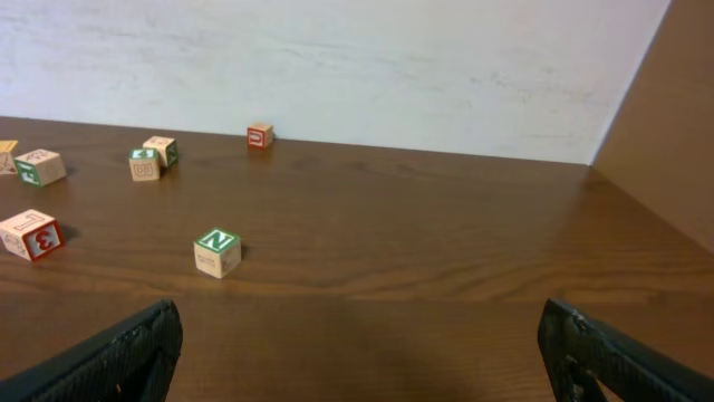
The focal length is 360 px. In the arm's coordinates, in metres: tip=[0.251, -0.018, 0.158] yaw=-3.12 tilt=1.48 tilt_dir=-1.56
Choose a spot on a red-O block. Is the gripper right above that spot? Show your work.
Red-O block: at (30, 233)
Going straight down, the gripper lands: below the picture
Error right in the picture: about -0.264 m
Error up in the picture: about 0.184 m
Picture right, in the arm's axes = (cos(yaw), sin(yaw)) = (cos(-3.12), sin(-3.12)) = (-1.000, -0.022)
Picture up, in the arm's axes = (-sin(yaw), cos(yaw)) = (0.022, -1.000)
Move = error right * picture right + error up * picture up = -0.264 * (-1.000, -0.022) + 0.184 * (0.022, -1.000) = (0.268, -0.178) m
New position = tip + move = (0.251, -0.018) + (0.268, -0.178) = (0.519, -0.196) m
Distance to move = sqrt(0.268^2 + (-0.178)^2) = 0.322 m
Lined up (within 0.02 m)? 0.322 >= 0.02, so no
